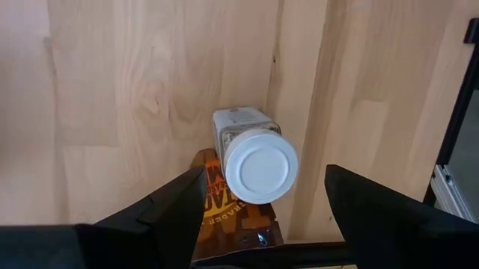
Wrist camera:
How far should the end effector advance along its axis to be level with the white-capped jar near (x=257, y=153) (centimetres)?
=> 3.0 centimetres.
